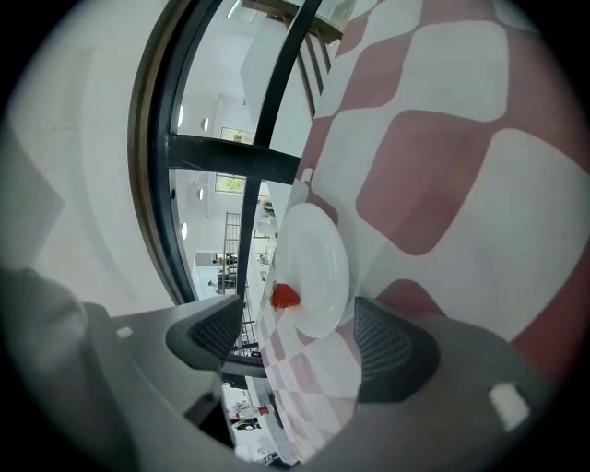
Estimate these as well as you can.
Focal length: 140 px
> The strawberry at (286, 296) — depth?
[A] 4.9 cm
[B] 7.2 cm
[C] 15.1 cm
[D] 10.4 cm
C
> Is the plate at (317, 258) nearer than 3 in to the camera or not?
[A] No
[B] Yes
A
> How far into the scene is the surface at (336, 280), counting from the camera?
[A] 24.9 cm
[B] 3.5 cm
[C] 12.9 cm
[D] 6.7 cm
C
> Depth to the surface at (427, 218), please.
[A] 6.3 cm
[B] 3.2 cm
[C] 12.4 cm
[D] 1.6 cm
A
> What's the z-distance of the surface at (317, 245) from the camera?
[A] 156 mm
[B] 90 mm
A
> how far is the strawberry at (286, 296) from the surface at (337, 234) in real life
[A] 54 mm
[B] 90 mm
B
